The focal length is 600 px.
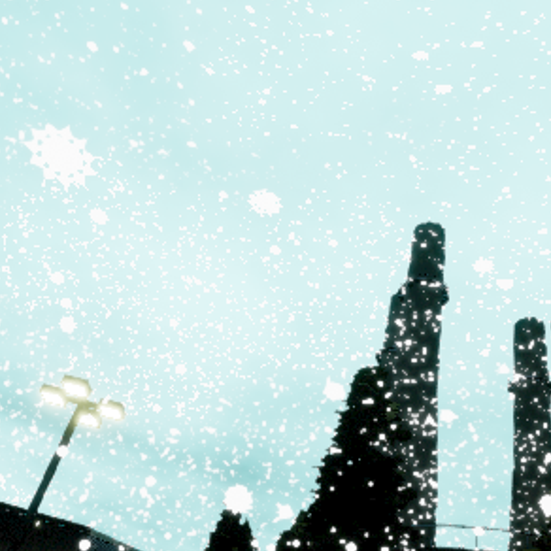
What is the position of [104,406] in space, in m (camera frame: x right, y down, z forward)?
(-4.86, 3.65, 16.36)

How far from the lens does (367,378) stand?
28883 mm

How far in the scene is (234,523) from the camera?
20.7 m

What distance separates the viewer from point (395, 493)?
26891 mm

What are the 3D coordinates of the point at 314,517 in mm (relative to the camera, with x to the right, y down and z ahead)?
(1476, 10047, 24615)

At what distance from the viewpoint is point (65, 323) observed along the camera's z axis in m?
5.72

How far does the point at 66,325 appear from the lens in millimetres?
5723

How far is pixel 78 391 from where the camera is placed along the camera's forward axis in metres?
16.1

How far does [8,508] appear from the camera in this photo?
18824mm

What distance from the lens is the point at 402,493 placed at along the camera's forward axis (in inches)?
1052

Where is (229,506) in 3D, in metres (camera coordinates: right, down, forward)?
(-0.16, 0.73, 1.86)

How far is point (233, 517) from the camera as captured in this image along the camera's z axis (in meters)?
20.9
